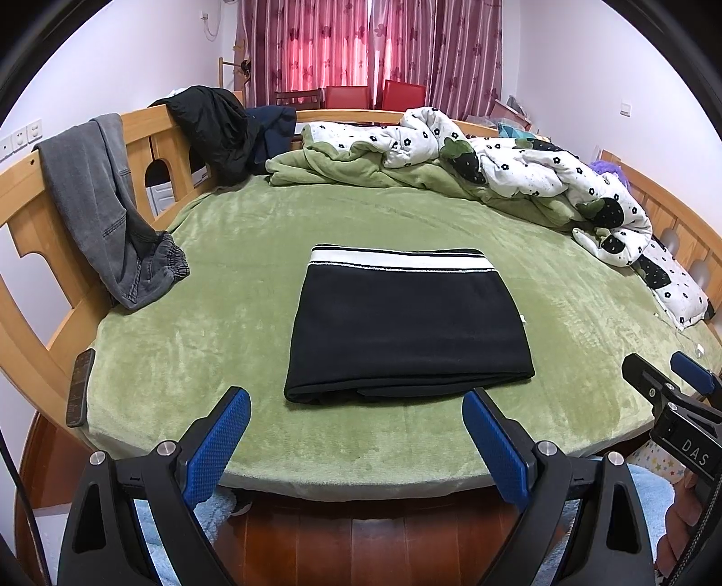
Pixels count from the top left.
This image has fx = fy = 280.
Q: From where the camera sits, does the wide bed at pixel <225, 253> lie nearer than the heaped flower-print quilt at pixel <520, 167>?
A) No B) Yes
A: B)
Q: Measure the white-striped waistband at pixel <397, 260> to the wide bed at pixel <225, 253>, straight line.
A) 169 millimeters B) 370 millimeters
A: B)
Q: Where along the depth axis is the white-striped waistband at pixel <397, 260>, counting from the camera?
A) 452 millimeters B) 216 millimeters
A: A)
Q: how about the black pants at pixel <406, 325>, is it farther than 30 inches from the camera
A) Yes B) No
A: B)
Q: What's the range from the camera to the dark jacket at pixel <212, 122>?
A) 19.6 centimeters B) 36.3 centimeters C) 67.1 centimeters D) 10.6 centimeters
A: C)
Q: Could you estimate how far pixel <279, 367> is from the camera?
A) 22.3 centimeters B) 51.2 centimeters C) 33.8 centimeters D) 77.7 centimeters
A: C)
